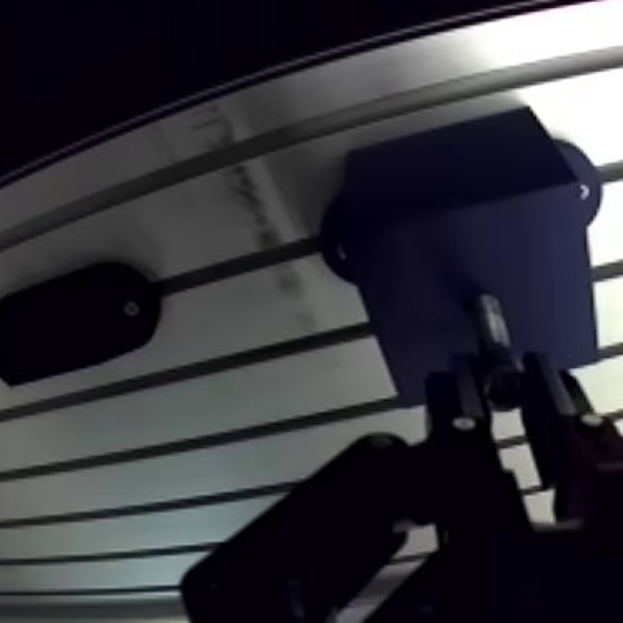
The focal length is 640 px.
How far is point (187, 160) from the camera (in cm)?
25.1
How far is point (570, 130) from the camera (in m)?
0.242
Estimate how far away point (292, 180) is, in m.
0.254
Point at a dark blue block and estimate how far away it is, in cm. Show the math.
Pixel: (475, 230)
Opposite edges: (351, 284), (587, 228)
Span in pixels = √((587 - 351)² + (284 - 228)²) = 243 px
Real span ≈ 7.6 cm
Distance = focal length · real span / span in pixels = 640 · 7.6 / 243 = 20.0 cm
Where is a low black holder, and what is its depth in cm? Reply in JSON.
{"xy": [72, 322], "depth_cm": 27.6}
